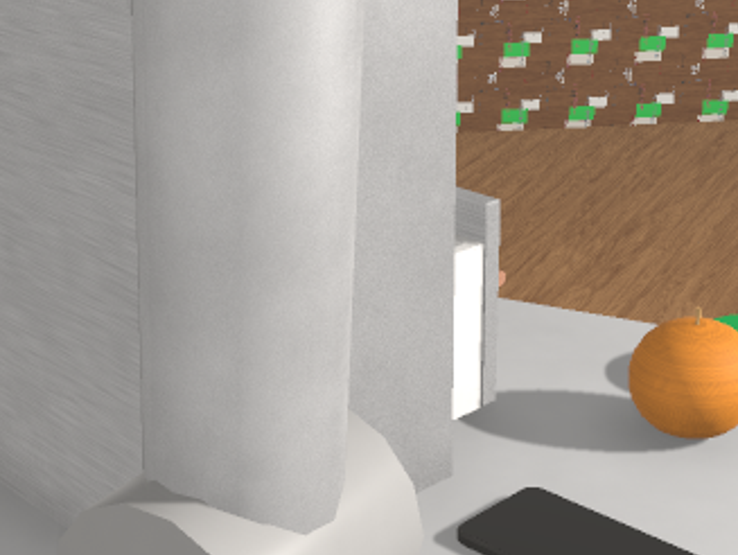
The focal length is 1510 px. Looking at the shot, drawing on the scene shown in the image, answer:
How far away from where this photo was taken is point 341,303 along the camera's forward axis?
57.4cm

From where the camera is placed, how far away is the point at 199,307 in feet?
1.81

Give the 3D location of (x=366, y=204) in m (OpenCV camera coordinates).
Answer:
(-0.001, -0.039, 0.803)

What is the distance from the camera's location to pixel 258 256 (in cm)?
54.1

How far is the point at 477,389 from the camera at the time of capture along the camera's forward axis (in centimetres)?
95.7

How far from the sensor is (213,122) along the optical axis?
1.708ft

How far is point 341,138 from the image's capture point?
0.55 metres

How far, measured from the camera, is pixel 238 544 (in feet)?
1.88

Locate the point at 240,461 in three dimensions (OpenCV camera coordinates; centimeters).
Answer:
(-4.9, 7.1, 57.5)

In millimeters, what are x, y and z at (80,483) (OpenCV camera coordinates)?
(-161, 115, 834)

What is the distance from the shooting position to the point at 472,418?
0.99 m

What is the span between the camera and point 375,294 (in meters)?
0.83
